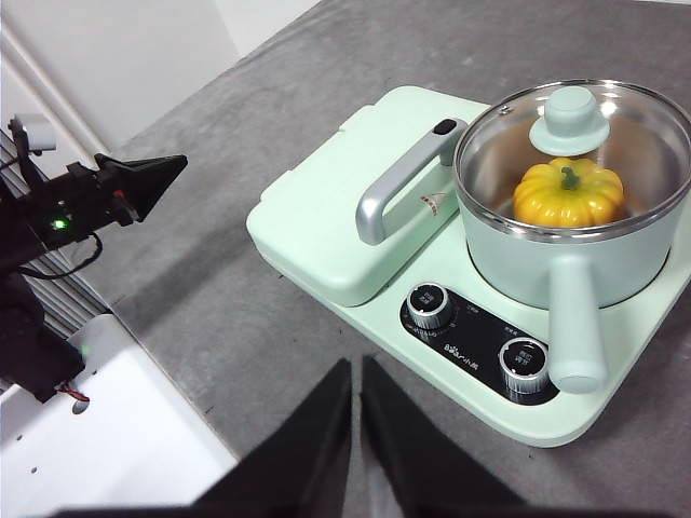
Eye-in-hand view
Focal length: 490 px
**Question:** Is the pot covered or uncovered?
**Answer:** Covered with a lid

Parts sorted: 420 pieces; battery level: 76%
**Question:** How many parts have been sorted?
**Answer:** 420 pieces

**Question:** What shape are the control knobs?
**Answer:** The control knobs are round.

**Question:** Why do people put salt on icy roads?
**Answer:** Salt lowers the freezing point of water, which helps the ice melt.

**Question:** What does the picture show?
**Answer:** A robot's-eye view of a pale green electric cooker on a grey table, with a lidded pot on one side, a closed lid with a silver handle on the other, and a black robot arm at the left.

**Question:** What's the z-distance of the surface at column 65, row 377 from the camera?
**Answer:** 522 mm

